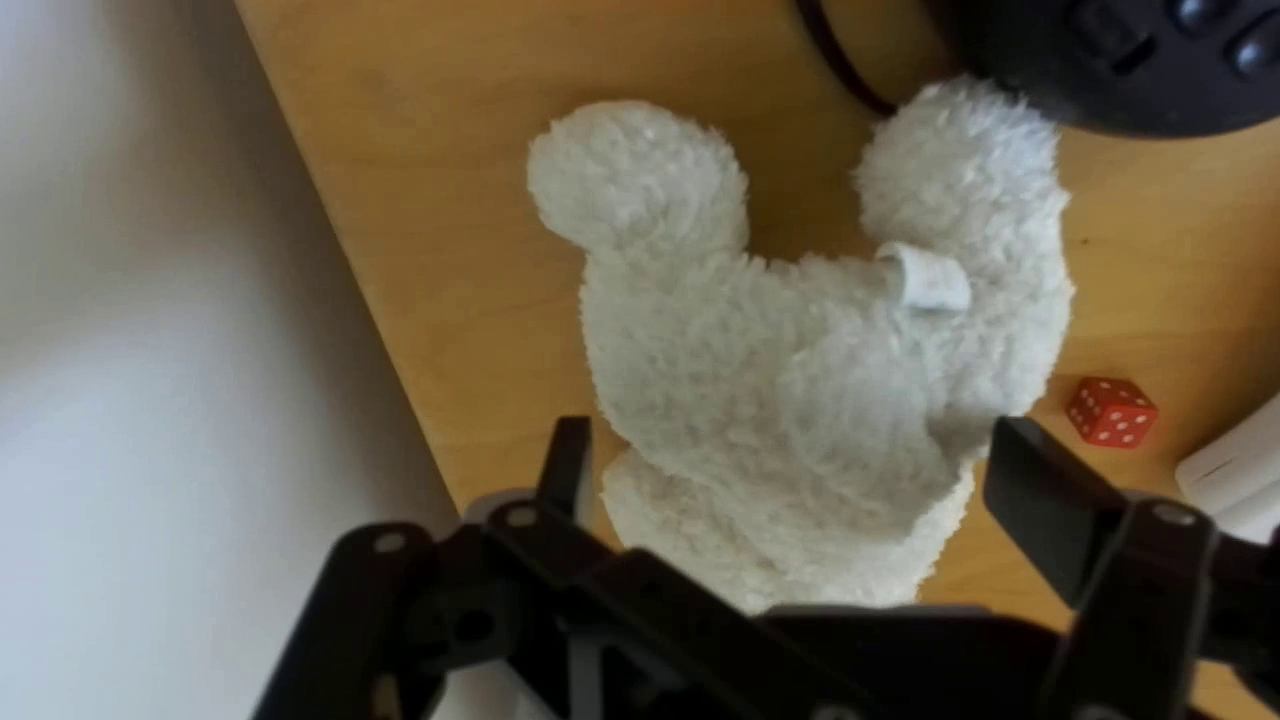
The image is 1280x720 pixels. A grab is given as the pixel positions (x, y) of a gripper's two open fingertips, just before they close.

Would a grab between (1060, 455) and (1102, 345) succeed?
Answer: Yes

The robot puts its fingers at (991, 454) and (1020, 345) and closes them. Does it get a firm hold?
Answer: No

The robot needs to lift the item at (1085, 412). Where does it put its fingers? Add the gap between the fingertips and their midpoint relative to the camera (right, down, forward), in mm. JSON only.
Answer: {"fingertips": [[1040, 398], [1166, 408]], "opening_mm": 38, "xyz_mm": [136, 12, 218]}

